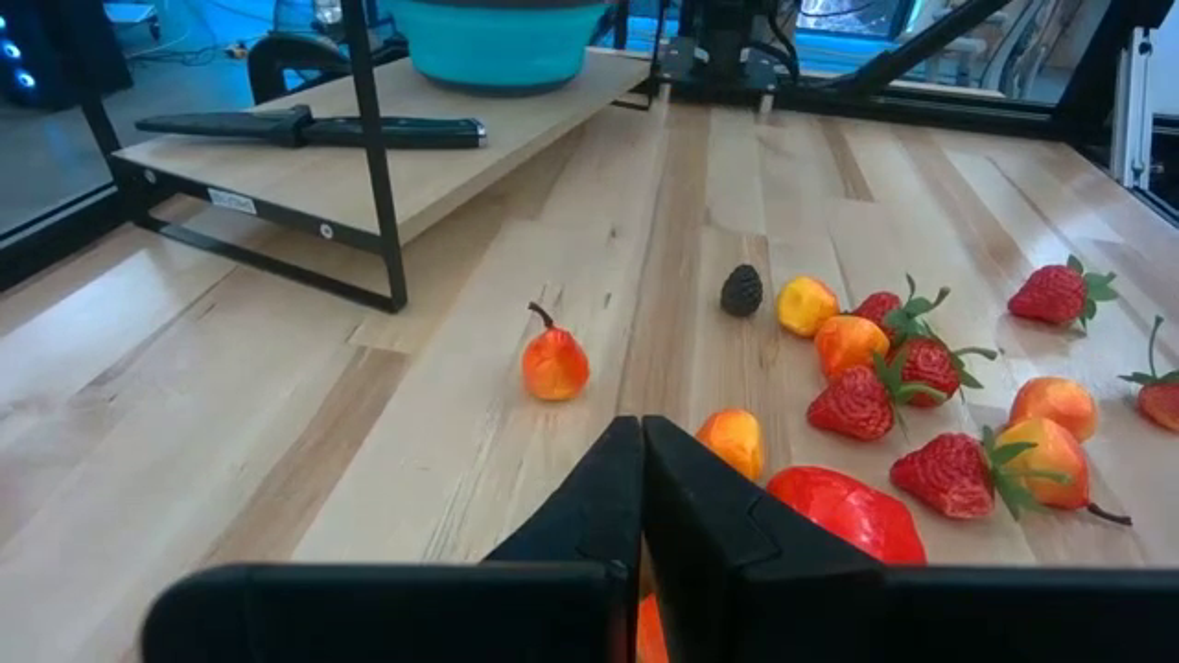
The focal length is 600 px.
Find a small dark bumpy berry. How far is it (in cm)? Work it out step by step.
Location: (743, 284)
Edges: (741, 266), (741, 315)
Span in the image = 315 − 266 = 49 px
Actual span ≈ 2.8 cm
Distance = focal length × actual span ÷ span in the image = 600 × 2.8 ÷ 49 = 34.3 cm
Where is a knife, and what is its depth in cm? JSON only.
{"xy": [288, 127], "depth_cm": 35.8}
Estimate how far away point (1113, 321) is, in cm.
35.0
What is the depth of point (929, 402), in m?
0.273
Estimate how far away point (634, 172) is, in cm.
48.3
